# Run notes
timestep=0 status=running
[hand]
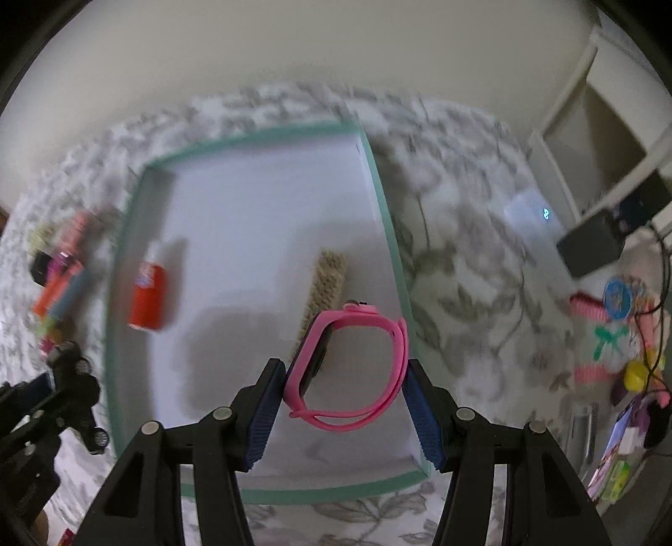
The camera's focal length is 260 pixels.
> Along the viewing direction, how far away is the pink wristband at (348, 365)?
About 17.2 centimetres
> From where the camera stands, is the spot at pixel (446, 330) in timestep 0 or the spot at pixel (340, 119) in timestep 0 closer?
The spot at pixel (446, 330) in timestep 0
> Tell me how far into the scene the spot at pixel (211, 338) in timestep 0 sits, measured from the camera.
About 17.3 centimetres
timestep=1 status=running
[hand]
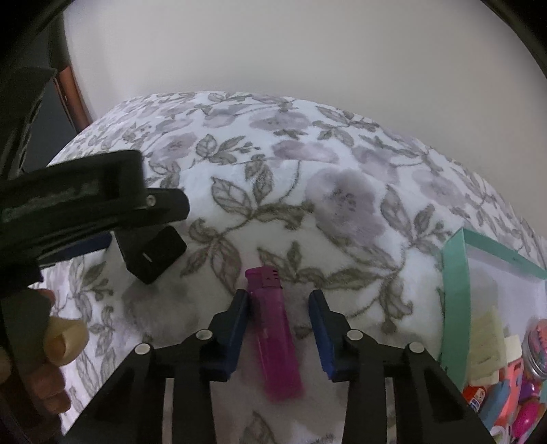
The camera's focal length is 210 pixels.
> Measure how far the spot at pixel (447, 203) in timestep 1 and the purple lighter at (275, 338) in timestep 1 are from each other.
About 21.2 centimetres
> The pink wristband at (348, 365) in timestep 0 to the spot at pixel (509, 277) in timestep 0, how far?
About 16.4 centimetres
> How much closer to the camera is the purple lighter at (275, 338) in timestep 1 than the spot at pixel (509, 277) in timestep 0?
9.5 centimetres
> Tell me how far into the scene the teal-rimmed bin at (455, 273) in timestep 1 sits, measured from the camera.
About 11.1 centimetres
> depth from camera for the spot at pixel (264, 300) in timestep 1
About 11.3 centimetres
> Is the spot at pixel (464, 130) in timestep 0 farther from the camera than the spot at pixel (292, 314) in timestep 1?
Yes
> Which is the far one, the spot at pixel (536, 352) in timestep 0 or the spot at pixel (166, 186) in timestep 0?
The spot at pixel (166, 186) in timestep 0
